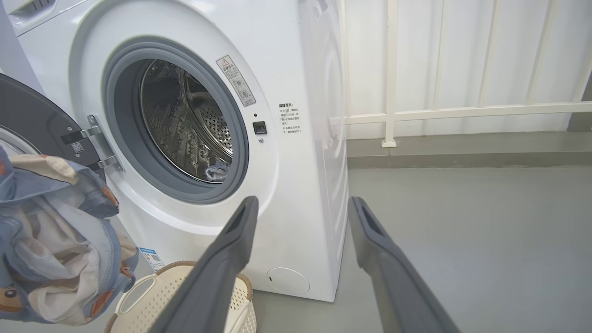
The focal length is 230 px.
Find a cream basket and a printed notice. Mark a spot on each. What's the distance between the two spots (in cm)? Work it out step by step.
Cream basket: at (132, 320), depth ≈ 49.5 cm
Printed notice: at (225, 63), depth ≈ 35.4 cm
Gap in the image plane ≈ 57.7 cm
Depth gap = 49.5 − 35.4 = 14.1 cm
Distance = √(gap in the image plane² + depth gap²) = √(57.7² + 14.1²) = 59.4 cm
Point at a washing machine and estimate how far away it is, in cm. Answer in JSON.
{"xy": [192, 103], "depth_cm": 81.2}
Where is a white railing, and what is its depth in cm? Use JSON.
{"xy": [482, 110], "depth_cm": 97.5}
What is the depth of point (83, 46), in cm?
40.4
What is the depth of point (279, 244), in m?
0.49
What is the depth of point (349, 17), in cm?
96.5
